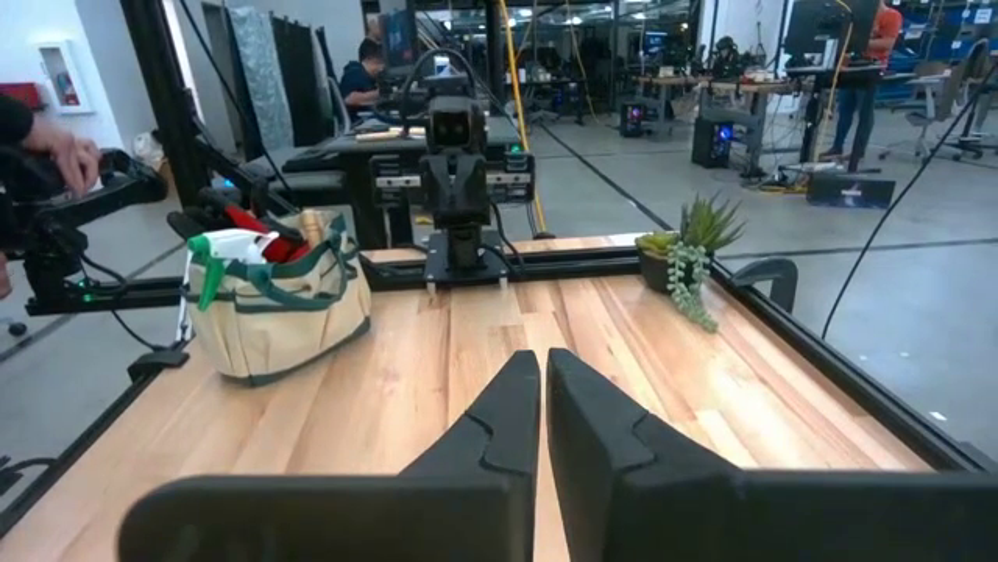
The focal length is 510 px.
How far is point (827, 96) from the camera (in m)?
4.15
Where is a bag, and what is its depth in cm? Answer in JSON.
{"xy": [289, 311], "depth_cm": 51.1}
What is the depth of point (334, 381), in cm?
55.0
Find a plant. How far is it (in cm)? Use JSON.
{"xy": [708, 231], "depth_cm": 66.7}
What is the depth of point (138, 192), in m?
0.86
